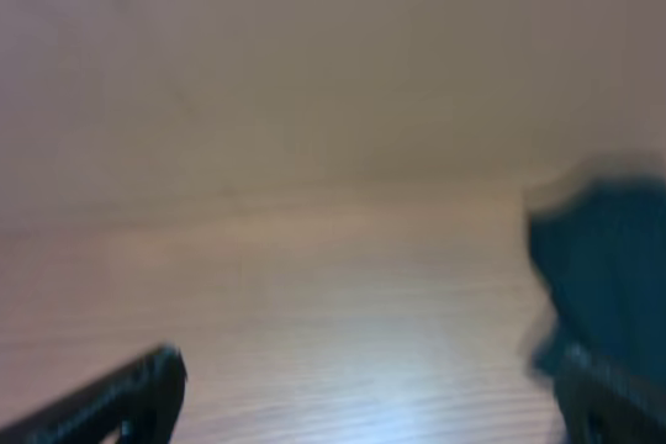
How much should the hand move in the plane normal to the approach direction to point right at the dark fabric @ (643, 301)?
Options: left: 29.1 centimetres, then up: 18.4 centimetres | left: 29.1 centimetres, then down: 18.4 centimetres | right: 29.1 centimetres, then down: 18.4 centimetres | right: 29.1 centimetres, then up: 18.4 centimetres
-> right: 29.1 centimetres, then down: 18.4 centimetres
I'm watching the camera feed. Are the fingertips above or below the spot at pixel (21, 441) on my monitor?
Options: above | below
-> above
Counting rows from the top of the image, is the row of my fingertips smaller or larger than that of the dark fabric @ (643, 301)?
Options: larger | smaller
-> larger
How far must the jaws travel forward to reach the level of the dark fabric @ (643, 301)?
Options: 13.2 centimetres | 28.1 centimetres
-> 28.1 centimetres
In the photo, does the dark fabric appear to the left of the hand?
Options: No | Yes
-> No
